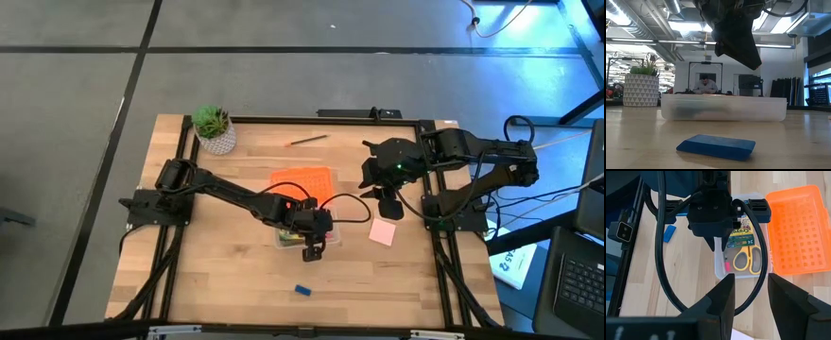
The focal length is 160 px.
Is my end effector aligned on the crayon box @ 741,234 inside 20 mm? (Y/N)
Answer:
N
